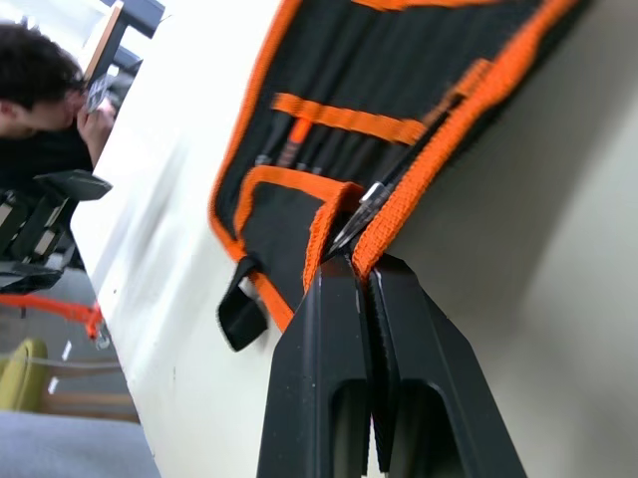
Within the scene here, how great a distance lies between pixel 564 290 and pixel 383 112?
3.70 inches

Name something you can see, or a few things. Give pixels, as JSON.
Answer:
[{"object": "person", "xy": [46, 90]}]

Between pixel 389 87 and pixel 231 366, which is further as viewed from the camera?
pixel 231 366

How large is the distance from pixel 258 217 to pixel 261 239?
1.5 centimetres

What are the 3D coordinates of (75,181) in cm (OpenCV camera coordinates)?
(-18.5, -4.2, 29.3)

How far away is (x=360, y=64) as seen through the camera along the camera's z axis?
18.2cm

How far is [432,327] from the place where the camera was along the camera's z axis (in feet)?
0.215

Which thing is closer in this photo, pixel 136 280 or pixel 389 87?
pixel 389 87

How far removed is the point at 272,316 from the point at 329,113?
0.101 metres

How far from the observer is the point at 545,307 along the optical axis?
11.2 cm

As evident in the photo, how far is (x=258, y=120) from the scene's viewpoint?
23.5cm

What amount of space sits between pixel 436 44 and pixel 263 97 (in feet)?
0.390

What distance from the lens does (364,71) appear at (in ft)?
0.585

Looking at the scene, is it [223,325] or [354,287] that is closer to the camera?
[354,287]

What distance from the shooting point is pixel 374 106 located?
0.544 feet

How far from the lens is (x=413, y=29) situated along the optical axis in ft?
0.527

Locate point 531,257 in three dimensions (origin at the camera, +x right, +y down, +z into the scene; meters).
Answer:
(0.064, 0.006, 0.116)

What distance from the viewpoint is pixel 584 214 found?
0.111m
